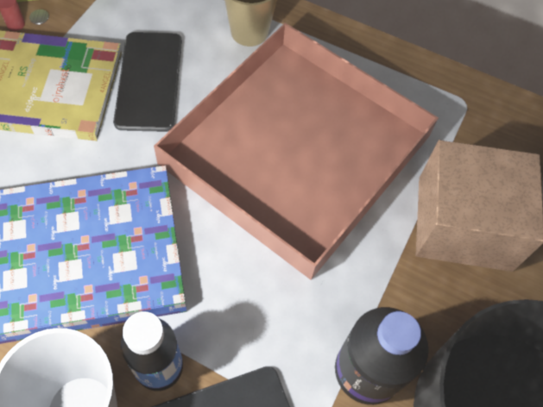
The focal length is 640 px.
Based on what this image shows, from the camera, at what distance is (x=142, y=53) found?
761mm

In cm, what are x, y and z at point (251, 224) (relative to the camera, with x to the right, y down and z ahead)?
(-2.0, 2.1, 64.4)

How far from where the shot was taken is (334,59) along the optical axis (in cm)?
74.0

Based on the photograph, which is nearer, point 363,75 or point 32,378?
point 32,378

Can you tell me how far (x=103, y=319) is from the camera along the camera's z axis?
59.7 centimetres

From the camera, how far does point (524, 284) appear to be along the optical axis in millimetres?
659

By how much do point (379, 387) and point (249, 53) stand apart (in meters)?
0.436

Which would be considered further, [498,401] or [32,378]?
[498,401]

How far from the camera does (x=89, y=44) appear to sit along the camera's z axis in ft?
2.472

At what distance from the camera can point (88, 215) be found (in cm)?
63.6

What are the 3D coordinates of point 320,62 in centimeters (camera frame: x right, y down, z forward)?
(5.9, -16.9, 76.2)

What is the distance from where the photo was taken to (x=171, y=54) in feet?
2.499

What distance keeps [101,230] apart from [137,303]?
0.086 meters

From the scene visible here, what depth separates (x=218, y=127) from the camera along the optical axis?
723 millimetres

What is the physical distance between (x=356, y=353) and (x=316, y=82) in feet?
1.177

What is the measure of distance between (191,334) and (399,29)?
2.690 feet
